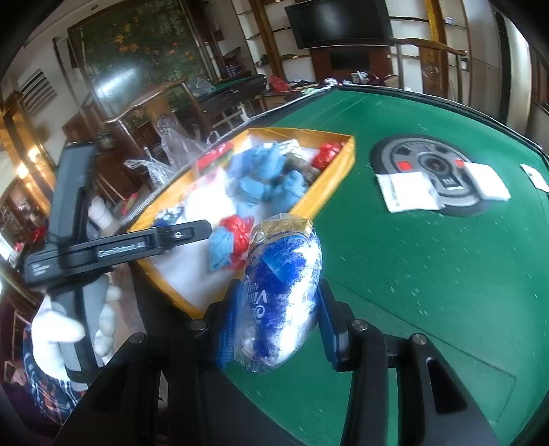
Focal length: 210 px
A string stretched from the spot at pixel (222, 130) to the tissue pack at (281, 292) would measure 2374mm.
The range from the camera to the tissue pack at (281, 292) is 98mm.
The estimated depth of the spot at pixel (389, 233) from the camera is 209mm.
